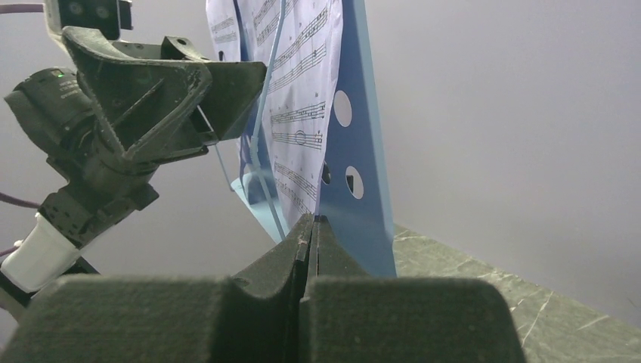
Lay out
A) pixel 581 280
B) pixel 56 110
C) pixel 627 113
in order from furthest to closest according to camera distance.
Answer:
pixel 581 280, pixel 627 113, pixel 56 110

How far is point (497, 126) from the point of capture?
2.088 feet

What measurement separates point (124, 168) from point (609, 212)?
681 mm

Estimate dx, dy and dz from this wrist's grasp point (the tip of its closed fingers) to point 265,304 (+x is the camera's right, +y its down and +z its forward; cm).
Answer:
(-0.2, -0.2, -10.6)

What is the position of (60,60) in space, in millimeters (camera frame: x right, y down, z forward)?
(-571, -258, 697)

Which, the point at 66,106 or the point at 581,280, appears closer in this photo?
the point at 66,106

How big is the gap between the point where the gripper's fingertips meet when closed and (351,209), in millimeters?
46

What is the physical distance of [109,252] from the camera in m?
0.76

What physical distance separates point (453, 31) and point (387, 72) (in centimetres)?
22.1

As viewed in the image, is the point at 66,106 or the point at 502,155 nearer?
the point at 66,106

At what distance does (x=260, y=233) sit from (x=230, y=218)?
0.328 feet

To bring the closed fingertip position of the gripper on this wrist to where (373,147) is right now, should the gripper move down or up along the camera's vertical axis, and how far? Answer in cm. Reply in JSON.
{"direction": "up", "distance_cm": 3.5}

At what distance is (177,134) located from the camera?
23.5 centimetres

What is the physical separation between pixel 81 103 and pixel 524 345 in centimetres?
74.9

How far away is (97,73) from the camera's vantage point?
0.692 ft

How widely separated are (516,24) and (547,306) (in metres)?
0.53

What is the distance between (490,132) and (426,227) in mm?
380

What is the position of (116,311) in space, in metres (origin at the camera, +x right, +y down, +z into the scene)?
(-0.020, 0.013, 0.031)

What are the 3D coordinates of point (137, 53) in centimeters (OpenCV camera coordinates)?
(-14.5, -9.7, 24.9)

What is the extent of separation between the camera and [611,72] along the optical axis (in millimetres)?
451

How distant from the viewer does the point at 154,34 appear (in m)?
0.75

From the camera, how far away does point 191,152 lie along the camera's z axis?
25.1 cm

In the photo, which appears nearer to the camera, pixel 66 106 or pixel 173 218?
pixel 66 106

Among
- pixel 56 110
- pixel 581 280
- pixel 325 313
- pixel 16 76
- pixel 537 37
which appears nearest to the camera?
pixel 325 313

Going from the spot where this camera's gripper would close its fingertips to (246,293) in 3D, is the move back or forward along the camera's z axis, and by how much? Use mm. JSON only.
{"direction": "back", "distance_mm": 108}

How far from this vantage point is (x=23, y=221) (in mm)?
681

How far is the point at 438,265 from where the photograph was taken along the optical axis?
84.6 cm
